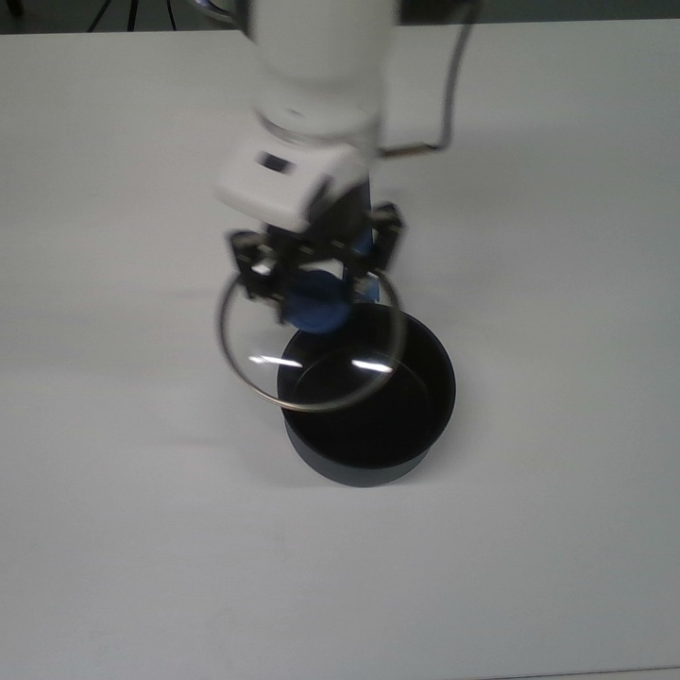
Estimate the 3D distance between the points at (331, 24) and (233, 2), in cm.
9.7
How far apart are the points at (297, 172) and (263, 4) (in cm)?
10.3
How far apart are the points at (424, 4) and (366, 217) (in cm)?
16.1
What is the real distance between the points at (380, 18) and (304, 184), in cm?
10.8
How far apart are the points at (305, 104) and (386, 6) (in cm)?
7.5
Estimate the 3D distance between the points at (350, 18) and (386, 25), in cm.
3.2
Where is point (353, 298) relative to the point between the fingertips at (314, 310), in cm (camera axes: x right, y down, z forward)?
3.3, -0.9, -1.5
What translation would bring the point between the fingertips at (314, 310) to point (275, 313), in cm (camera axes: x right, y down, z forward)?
-3.4, 0.3, -2.1
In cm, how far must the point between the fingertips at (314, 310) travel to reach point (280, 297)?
5.7
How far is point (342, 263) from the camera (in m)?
0.673
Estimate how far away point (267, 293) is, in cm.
69.4
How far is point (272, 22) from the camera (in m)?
0.481
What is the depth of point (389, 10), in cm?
49.0
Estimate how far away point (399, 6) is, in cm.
56.7
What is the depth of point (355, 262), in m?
0.677
